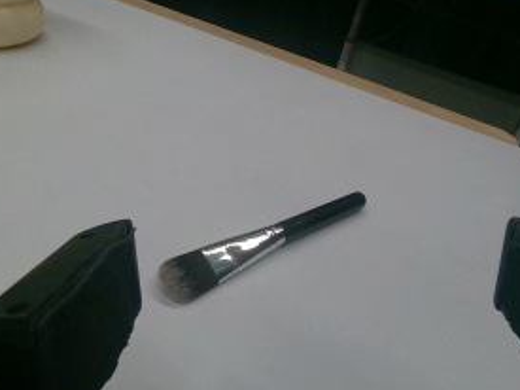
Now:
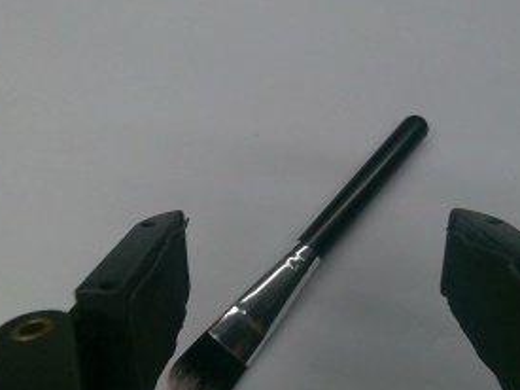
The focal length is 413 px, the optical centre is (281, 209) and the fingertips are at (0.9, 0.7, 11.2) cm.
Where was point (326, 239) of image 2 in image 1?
[293, 229]
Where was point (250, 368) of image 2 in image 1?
[221, 285]
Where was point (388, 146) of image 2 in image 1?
[339, 201]
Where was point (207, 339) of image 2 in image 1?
[196, 252]
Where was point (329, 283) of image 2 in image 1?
[284, 263]
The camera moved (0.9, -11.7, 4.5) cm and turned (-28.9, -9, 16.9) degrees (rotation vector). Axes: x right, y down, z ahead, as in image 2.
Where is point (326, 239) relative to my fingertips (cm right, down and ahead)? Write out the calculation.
Same point in image 1: (293, 229)
Lens distortion: small
Corrected for the turn = (293, 229) rotated by (28.9, 9, -16.9) degrees = (337, -8)
Shift in y = -8 − 239 = -247 px
Pixels from centre = -8 − 209 = -217 px
Depth = (focal length × move down − pixels from centre × move ahead) ÷ shift = (413 × (-11.7) − (-217) × 4.5) ÷ (-247) = (-4832.1 − (-976.5)) ÷ (-247) = -3855.6 ÷ (-247) = 15.6 cm
Right of the camera = (x − centre x) × depth ÷ focal length = (326 − 281) × 15.6 ÷ 413 = 1.7 cm
Down from the camera = (y − centre y) × depth ÷ focal length = (239 − 209) × 15.6 ÷ 413 = 1.1 cm
Offset = (right, down, depth) − fingertips = (1.7, 1.1, 15.6) − (0.9, 0.7, 11.2) = (0.8, 0.4, 4.4) cm
Is that point where the fingertips would close? no
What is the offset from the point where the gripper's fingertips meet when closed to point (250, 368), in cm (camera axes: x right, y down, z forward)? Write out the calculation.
Same point in image 1: (221, 285)
Lens distortion: small
Corrected for the turn = (221, 285) rotated by (28.9, 9, -16.9) degrees = (279, 79)
Shift in y = 79 − 368 = -289 px
Pixels from centre = 79 − 209 = -130 px
Depth = (focal length × move down − pixels from centre × move ahead) ÷ shift = (413 × (-11.7) − (-130) × 4.5) ÷ (-289) = (-4832.1 − (-585)) ÷ (-289) = -4247.1 ÷ (-289) = 14.7 cm
Right of the camera = (x − centre x) × depth ÷ focal length = (250 − 281) × 14.7 ÷ 413 = -1.1 cm
Down from the camera = (y − centre y) × depth ÷ focal length = (368 − 209) × 14.7 ÷ 413 = 5.7 cm
Offset = (right, down, depth) − fingertips = (-1.1, 5.7, 14.7) − (0.9, 0.7, 11.2) = (-2.0, 5.0, 3.5) cm
Is that point where the fingertips would close? no
